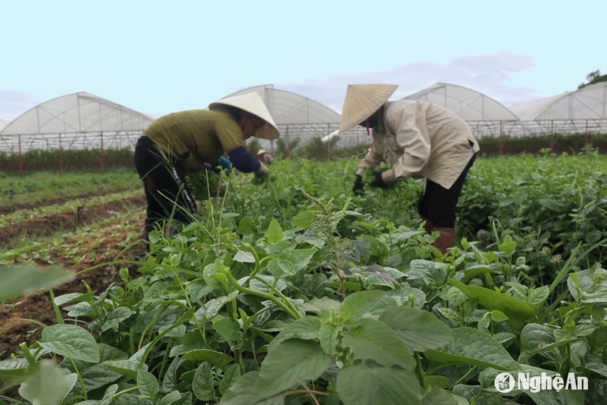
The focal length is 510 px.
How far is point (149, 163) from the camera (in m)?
3.120
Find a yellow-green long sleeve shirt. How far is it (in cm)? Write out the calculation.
Pixel: (196, 135)
Edge pixels: (145, 134), (243, 137)
Size in the image = √((243 - 145)² + (137 - 134)²) = 98 px
Actual size ≈ 60.2 cm
Distance = focal length × actual size / size in the image = 510 × 60.2 / 98 = 313.3 cm
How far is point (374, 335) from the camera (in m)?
1.025
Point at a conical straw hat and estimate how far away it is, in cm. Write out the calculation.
Pixel: (253, 109)
Edge pixels: (226, 97), (280, 133)
Size in the image = √((280 - 226)² + (133 - 97)²) = 65 px
Actual size ≈ 42.4 cm
Distance = focal length × actual size / size in the image = 510 × 42.4 / 65 = 332.7 cm
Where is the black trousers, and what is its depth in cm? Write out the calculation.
Pixel: (162, 183)
Edge pixels: (143, 136), (179, 221)
Size in the image = √((179 - 143)² + (221 - 136)²) = 92 px
Actual size ≈ 56.3 cm
Distance = focal length × actual size / size in the image = 510 × 56.3 / 92 = 312.1 cm
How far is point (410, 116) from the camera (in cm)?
286.1
